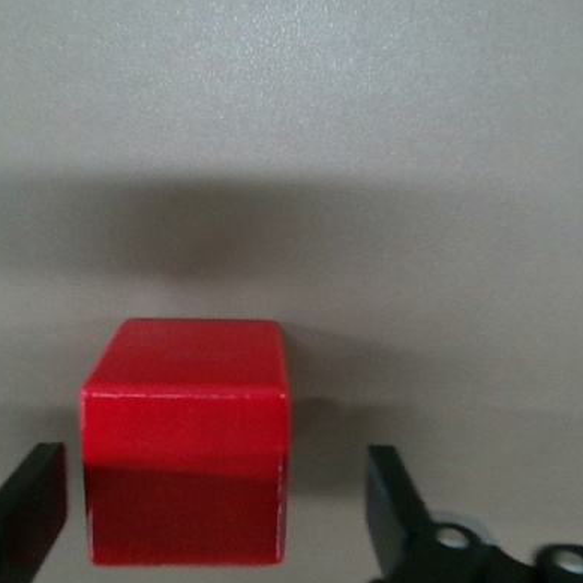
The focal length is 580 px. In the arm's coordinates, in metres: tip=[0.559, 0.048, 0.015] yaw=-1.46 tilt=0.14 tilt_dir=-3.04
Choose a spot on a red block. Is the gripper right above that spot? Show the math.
Red block: at (186, 463)
Going straight down, the gripper lands at: (217, 464)
Offset right in the image: about -0.005 m
Offset up in the image: about 0.015 m
Image right, in the arm's axes = (cos(yaw), sin(yaw)) = (cos(-1.46), sin(-1.46)) = (0.111, -0.994)
Image up, in the arm's axes = (-sin(yaw), cos(yaw)) = (0.994, 0.111)
Move = offset right * image right + offset up * image up = -0.005 * (0.111, -0.994) + 0.015 * (0.994, 0.111) = (0.014, 0.007) m
Target = tip + move = (0.559, 0.048) + (0.014, 0.007) = (0.573, 0.055) m
Distance to move = sqrt(0.014^2 + 0.007^2) = 0.016 m
Lined up (within 0.02 m)? 0.016 < 0.02, so yes
